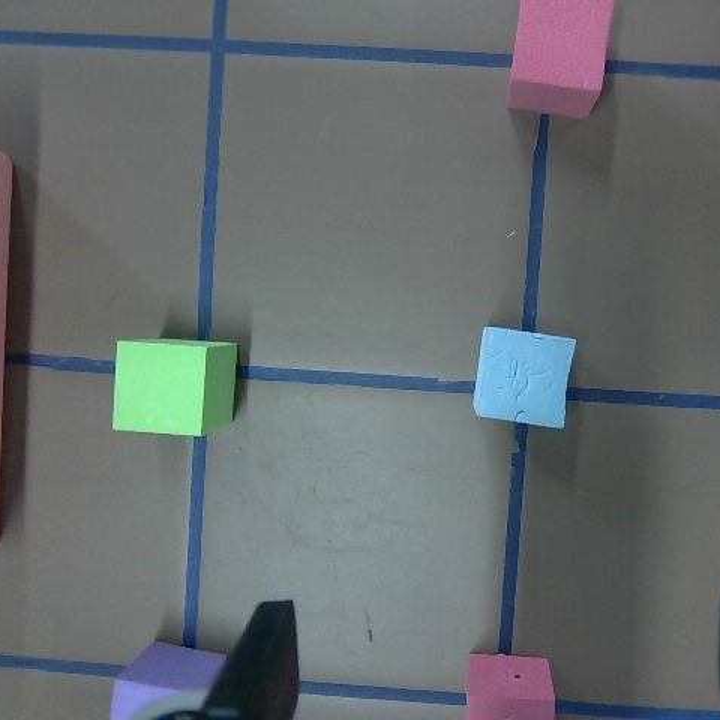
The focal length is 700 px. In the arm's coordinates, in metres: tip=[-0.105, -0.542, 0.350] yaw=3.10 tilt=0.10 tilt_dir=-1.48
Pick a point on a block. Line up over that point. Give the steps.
Block: pixel (524, 366)
Where the gripper would land: (477, 435)
Offset right in the picture ≈ 0.030 m
Offset up in the picture ≈ 0.052 m
Picture right, in the arm's axes = (cos(yaw), sin(yaw)) = (cos(3.10), sin(3.10)) = (-0.999, 0.042)
Picture up, in the arm's axes = (-sin(yaw), cos(yaw)) = (-0.042, -0.999)
Move = offset right × picture right + offset up × picture up = 0.030 × (-0.999, 0.042) + 0.052 × (-0.042, -0.999) = (-0.032, -0.051) m
Goal = tip + move = (-0.105, -0.542) + (-0.032, -0.051) = (-0.137, -0.593) m
Length of the move = √((-0.032)² + (-0.051)²) = 0.060 m
Already lined up (within 0.02 m)? 0.060 ≥ 0.02, so no
